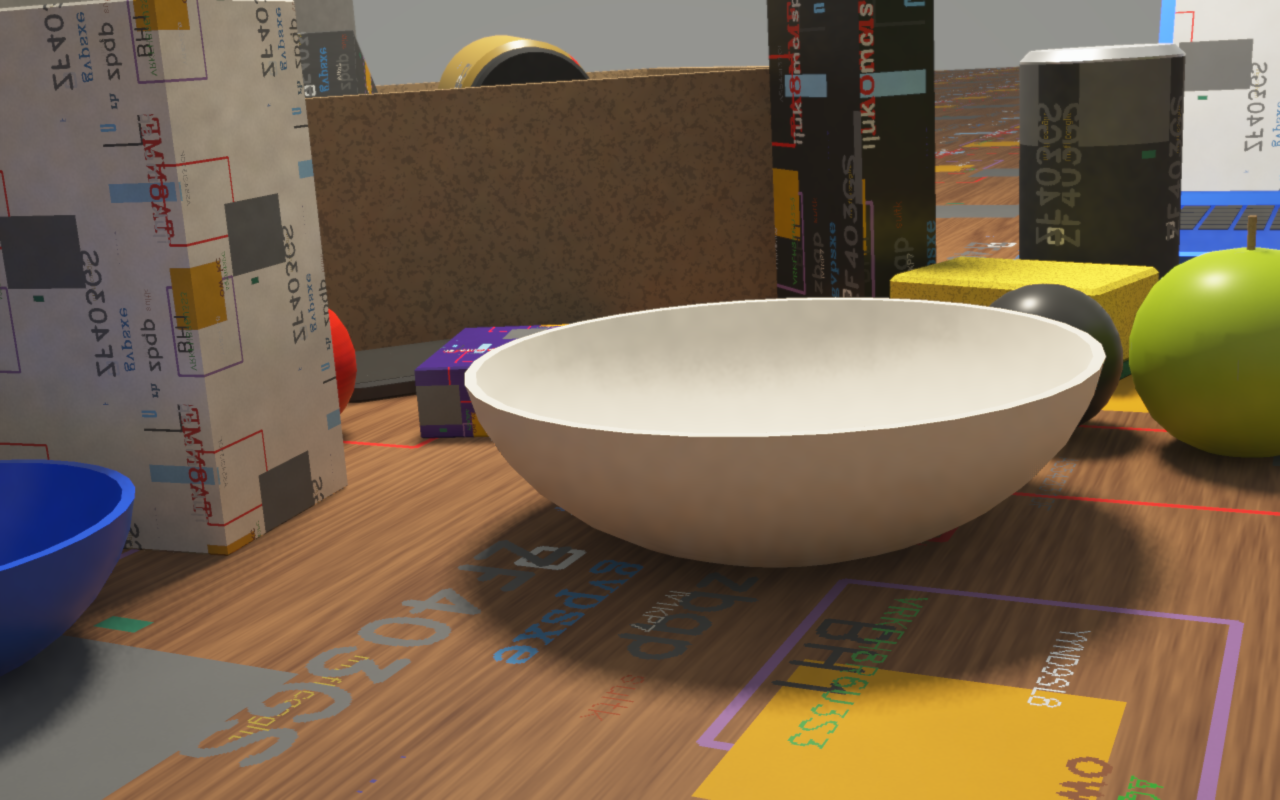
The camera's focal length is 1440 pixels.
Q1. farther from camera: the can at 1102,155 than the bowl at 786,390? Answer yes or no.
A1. yes

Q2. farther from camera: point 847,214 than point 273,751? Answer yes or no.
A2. yes

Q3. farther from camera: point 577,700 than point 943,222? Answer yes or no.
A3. no

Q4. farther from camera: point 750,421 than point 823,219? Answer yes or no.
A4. no

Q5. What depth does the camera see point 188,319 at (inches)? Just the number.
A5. 15.5

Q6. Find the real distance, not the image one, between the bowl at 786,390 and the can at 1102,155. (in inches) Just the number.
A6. 7.9

